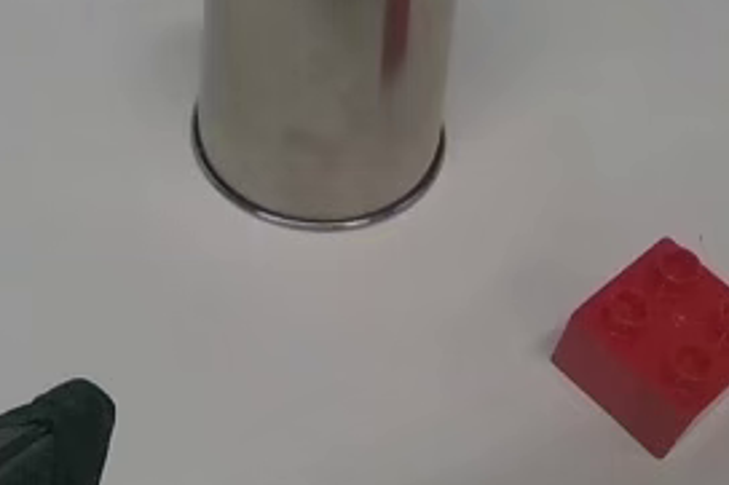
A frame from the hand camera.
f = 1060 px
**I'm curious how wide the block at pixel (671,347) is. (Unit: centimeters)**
3.6 centimeters

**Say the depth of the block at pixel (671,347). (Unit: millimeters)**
I'd say 207 millimeters.

